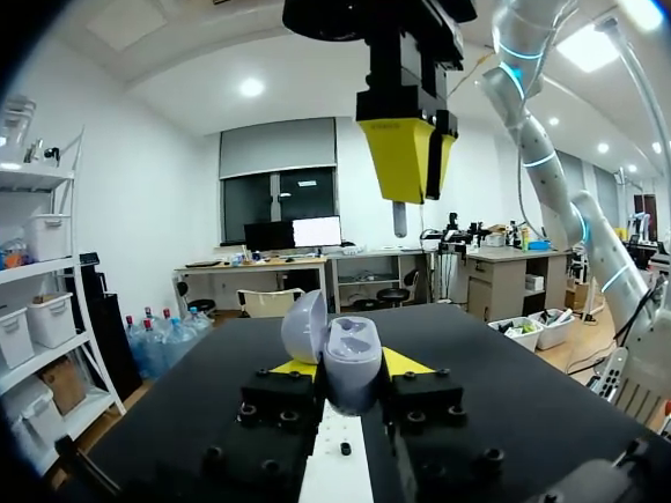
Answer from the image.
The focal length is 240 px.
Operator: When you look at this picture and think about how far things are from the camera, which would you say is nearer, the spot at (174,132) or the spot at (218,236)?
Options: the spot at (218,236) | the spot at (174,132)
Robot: the spot at (174,132)
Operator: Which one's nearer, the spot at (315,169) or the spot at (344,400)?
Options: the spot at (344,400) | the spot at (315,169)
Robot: the spot at (344,400)
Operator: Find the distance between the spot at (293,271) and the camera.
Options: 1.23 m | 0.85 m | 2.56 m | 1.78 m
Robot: 2.56 m
